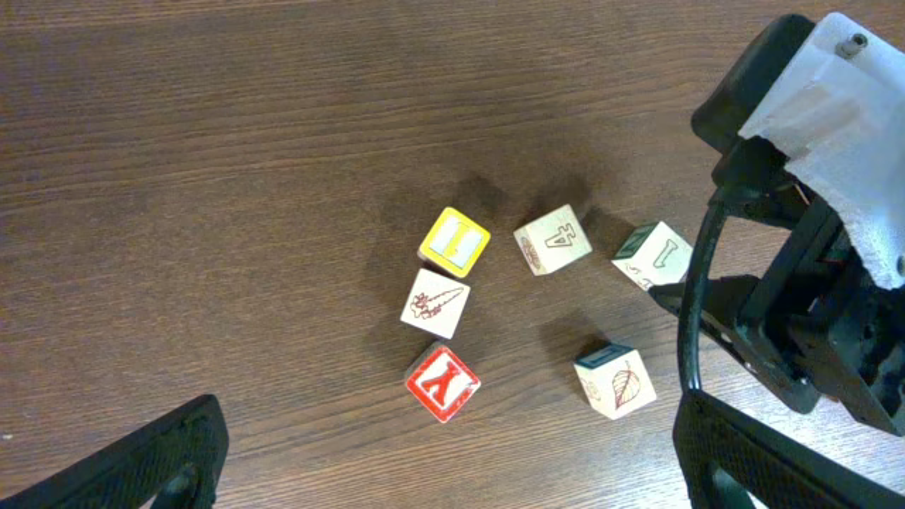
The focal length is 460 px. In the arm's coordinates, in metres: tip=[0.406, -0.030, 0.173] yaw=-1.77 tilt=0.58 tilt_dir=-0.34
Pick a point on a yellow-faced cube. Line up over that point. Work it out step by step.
Yellow-faced cube: pixel (454, 245)
Spot straight below the gripper: (425, 352)
Gap right in the picture ≈ 0.015 m
Gap up in the picture ≈ 0.059 m
Picture right, in the arm's axes = (cos(yaw), sin(yaw)) = (cos(-1.77), sin(-1.77)) = (-0.198, -0.980)
Picture up, in the arm's axes = (-sin(yaw), cos(yaw)) = (0.980, -0.198)
Move = gap right · picture right + gap up · picture up = 0.015 · (-0.198, -0.980) + 0.059 · (0.980, -0.198) = (0.055, -0.026) m
New position = tip + move = (0.406, -0.030) + (0.055, -0.026) = (0.461, -0.056) m
Distance to move = √(0.055² + (-0.026)²) = 0.061 m
Lined up before the move (within 0.02 m)? 0.061 ≥ 0.02, so no
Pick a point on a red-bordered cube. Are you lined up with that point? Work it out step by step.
Red-bordered cube: pixel (441, 381)
Spot straight below the gripper: (425, 352)
Gap right in the picture ≈ 0.009 m
Gap up in the picture ≈ -0.014 m
Picture right, in the arm's axes = (cos(yaw), sin(yaw)) = (cos(-1.77), sin(-1.77)) = (-0.198, -0.980)
Picture up, in the arm's axes = (-sin(yaw), cos(yaw)) = (0.980, -0.198)
Move = gap right · picture right + gap up · picture up = 0.009 · (-0.198, -0.980) + (-0.014) · (0.980, -0.198) = (-0.016, -0.006) m
New position = tip + move = (0.406, -0.030) + (-0.016, -0.006) = (0.390, -0.036) m
Distance to move = √((-0.016)² + (-0.006)²) = 0.017 m
Lined up (within 0.02 m)? 0.017 < 0.02, so yes
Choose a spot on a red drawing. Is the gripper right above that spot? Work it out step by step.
Red drawing: pixel (422, 310)
Spot straight below the gripper: (425, 352)
Gap right in the picture ≈ -0.003 m
Gap up in the picture ≈ 0.023 m
Picture right, in the arm's axes = (cos(yaw), sin(yaw)) = (cos(-1.77), sin(-1.77)) = (-0.198, -0.980)
Picture up, in the arm's axes = (-sin(yaw), cos(yaw)) = (0.980, -0.198)
Move = gap right · picture right + gap up · picture up = -0.003 · (-0.198, -0.980) + 0.023 · (0.980, -0.198) = (0.023, -0.002) m
New position = tip + move = (0.406, -0.030) + (0.023, -0.002) = (0.429, -0.032) m
Distance to move = √(0.023² + (-0.002)²) = 0.023 m
Lined up (within 0.02 m)? 0.023 ≥ 0.02, so no
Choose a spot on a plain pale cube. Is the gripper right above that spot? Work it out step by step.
Plain pale cube: pixel (552, 239)
Spot straight below the gripper: (425, 352)
Gap right in the picture ≈ 0.070 m
Gap up in the picture ≈ 0.064 m
Picture right, in the arm's axes = (cos(yaw), sin(yaw)) = (cos(-1.77), sin(-1.77)) = (-0.198, -0.980)
Picture up, in the arm's axes = (-sin(yaw), cos(yaw)) = (0.980, -0.198)
Move = gap right · picture right + gap up · picture up = 0.070 · (-0.198, -0.980) + 0.064 · (0.980, -0.198) = (0.049, -0.081) m
New position = tip + move = (0.406, -0.030) + (0.049, -0.081) = (0.455, -0.111) m
Distance to move = √(0.049² + (-0.081)²) = 0.095 m
Lined up (within 0.02 m)? 0.095 ≥ 0.02, so no
